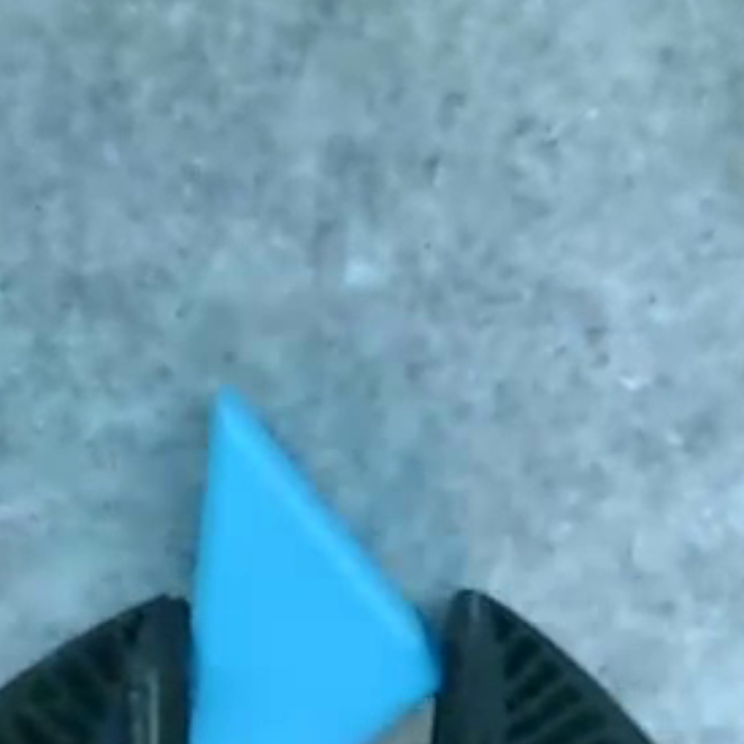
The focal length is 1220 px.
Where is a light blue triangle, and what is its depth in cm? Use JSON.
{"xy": [274, 645], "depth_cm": 11.1}
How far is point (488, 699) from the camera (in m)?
0.103
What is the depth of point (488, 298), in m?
0.115
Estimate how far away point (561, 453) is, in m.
0.118
